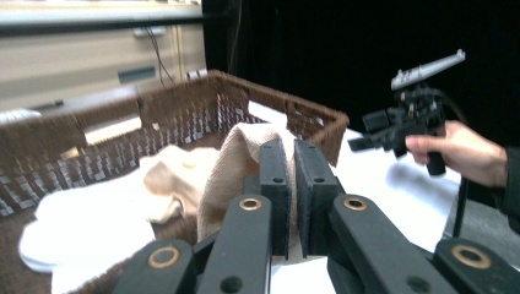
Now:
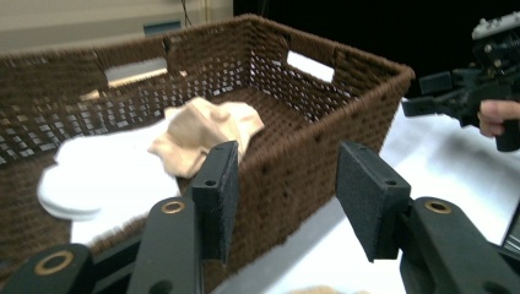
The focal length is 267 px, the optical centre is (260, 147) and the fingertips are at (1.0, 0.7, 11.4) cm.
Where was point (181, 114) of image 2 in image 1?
[154, 166]
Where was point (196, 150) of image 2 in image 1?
[169, 196]
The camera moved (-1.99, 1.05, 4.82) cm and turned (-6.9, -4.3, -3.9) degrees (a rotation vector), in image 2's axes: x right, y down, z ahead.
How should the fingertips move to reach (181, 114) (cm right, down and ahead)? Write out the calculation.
Same point in image 1: (154, 166)
Lens distortion: small
Without the rotation = (154, 166) rotated by (6.9, 4.3, 3.9) degrees = (177, 127)
Shift in y = 127 - 114 = 13 px
Pixels from centre = 127 - 147 = -20 px
Depth = (focal length · move down - pixels from centre · move ahead) / shift = (267 · 1.05 - (-20) · 4.82) / 13 = (280.35 - (-96.4)) / 13 = 376.75 / 13 = 29.0 cm
Right of the camera = (x - centre x) · depth / focal length = (181 - 260) · 29.0 / 267 = -8.6 cm
Down from the camera = (y - centre y) · depth / focal length = (114 - 147) · 29.0 / 267 = -3.6 cm
Offset = (right, down, depth) - fingertips = (-8.6, -3.6, 29.0) - (1.0, 0.7, 11.4) = (-9.6, -4.3, 17.6) cm
Between the fingers? no
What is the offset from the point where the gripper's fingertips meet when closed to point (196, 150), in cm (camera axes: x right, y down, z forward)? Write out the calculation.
Same point in image 1: (169, 196)
Lens distortion: small
Without the rotation = (169, 196) rotated by (6.9, 4.3, 3.9) degrees = (190, 157)
Shift in y = 157 - 150 = 7 px, too small to triangulate
Estimated depth ≈ 29.5 cm
Right of the camera = (x - centre x) · depth / focal length = (196 - 260) · 29.5 / 267 = -7.1 cm
Down from the camera = (y - centre y) · depth / focal length = (150 - 147) · 29.5 / 267 = 0.3 cm
Offset = (right, down, depth) - fingertips = (-7.1, 0.3, 29.5) - (1.0, 0.7, 11.4) = (-8.1, -0.4, 18.1) cm
Between the fingers? no
